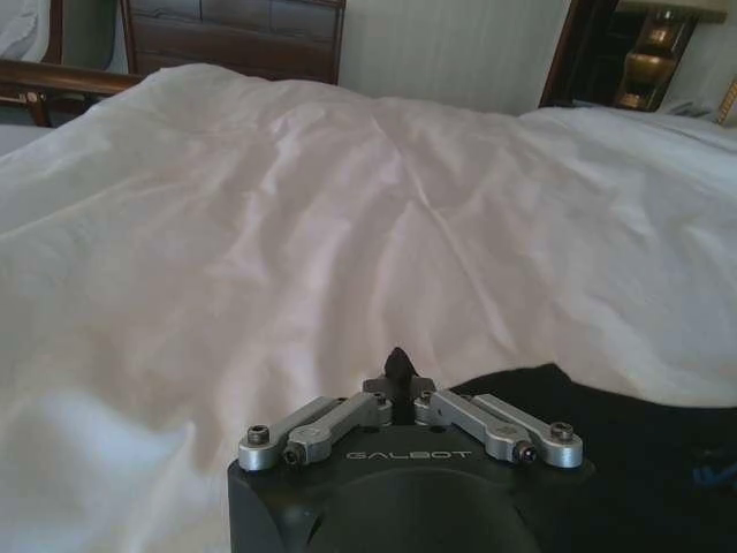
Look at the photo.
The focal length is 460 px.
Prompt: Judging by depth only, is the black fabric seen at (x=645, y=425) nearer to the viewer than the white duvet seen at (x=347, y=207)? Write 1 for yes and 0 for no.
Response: 1

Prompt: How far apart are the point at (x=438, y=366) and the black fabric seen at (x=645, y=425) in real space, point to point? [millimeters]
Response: Straight line: 127 millimeters.

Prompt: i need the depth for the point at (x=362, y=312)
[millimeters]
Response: That's 331 millimeters.

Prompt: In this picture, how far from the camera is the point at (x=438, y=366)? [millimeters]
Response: Roughly 288 millimeters.

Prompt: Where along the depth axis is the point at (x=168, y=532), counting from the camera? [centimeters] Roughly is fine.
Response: I'd say 18 centimeters.

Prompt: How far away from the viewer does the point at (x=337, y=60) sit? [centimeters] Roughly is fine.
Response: Somewhere near 260 centimeters.

